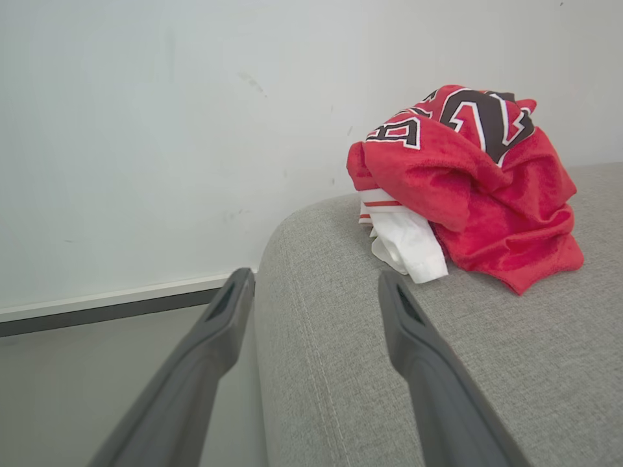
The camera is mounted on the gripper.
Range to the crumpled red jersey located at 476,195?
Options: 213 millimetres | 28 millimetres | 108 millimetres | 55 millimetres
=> 213 millimetres
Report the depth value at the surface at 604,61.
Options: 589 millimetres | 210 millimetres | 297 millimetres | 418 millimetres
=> 589 millimetres
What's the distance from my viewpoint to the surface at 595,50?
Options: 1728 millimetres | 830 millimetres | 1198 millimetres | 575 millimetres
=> 575 millimetres
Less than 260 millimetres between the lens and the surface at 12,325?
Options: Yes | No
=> No
